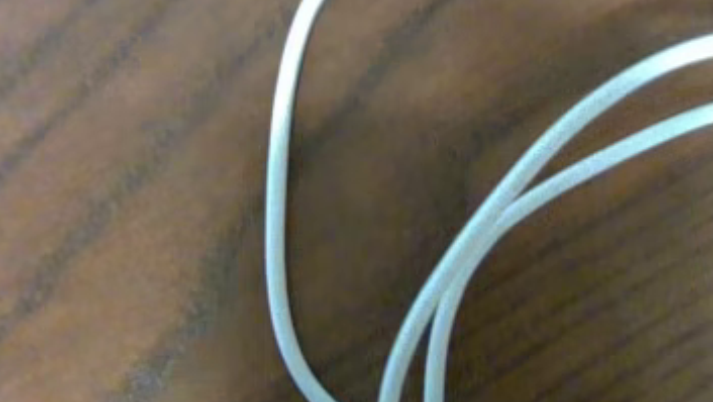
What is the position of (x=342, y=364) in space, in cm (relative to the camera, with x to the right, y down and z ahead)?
(-0.2, 2.6, 10.2)

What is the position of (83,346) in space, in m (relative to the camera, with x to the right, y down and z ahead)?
(-0.044, 0.024, 0.109)

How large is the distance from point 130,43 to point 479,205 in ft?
0.21

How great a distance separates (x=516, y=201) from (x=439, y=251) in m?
0.01

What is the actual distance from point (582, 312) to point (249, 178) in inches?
2.24

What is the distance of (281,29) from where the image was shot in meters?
0.11

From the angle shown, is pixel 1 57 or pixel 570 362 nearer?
pixel 570 362

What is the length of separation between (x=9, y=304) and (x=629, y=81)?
10.6 cm

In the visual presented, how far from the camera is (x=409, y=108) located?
0.11 metres

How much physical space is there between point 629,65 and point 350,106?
0.04 meters

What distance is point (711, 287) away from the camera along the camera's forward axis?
3.69 inches

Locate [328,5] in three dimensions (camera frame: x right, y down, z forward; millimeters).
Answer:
(-4, -32, 111)

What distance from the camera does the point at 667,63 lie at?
0.322ft

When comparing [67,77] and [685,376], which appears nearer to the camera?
[685,376]

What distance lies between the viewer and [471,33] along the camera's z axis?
0.11m

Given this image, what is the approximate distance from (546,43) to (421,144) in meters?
0.03

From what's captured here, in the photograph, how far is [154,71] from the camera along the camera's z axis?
11.5 cm

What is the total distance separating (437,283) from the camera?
0.10m

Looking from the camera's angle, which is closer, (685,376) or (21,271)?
(685,376)

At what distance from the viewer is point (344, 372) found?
0.10 metres

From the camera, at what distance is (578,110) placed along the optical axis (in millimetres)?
92
